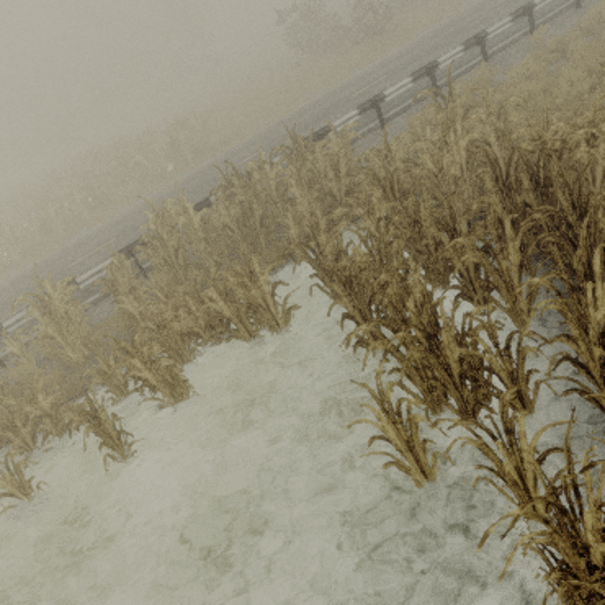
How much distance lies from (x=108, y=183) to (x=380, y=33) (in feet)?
52.0

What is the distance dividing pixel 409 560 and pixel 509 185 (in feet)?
15.5

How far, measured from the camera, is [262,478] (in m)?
6.92

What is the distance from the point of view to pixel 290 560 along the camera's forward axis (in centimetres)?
574

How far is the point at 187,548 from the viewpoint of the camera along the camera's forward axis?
6.45 m

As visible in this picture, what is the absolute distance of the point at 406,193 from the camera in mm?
9027

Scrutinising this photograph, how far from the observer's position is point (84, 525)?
740cm

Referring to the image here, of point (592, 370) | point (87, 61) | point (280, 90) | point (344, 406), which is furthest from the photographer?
point (87, 61)

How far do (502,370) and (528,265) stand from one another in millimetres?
2800

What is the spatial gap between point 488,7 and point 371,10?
6827 millimetres

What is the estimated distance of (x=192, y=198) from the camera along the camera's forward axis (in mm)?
16657

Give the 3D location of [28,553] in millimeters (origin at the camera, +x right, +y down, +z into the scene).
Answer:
(-4181, 3837, 7274)

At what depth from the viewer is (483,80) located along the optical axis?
1480 centimetres

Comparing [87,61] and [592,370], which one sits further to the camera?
[87,61]

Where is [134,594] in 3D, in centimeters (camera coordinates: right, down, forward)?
(-210, 365, 613)

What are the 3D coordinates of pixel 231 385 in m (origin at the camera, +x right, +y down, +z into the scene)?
(-1.29, 1.46, 9.03)

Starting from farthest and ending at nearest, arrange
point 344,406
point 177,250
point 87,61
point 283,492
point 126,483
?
1. point 87,61
2. point 177,250
3. point 126,483
4. point 344,406
5. point 283,492

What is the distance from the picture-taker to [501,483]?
5.55 m

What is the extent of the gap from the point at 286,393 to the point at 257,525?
232 centimetres

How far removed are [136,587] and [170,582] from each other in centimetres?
50

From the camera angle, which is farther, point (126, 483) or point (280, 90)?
point (280, 90)

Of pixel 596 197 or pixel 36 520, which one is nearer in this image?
pixel 596 197

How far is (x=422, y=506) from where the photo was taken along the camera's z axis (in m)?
5.68
